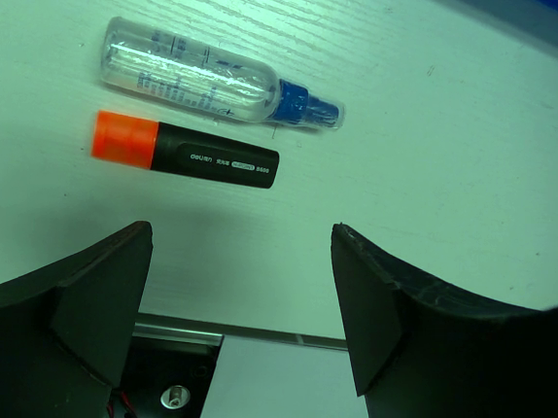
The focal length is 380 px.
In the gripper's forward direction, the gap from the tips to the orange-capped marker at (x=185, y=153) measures 2.6 inches.
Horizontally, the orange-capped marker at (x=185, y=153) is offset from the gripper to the left.
